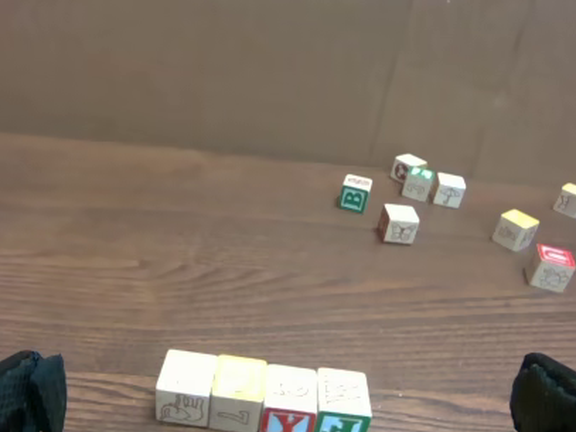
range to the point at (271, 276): 40cm
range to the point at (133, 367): 29cm
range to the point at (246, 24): 55cm
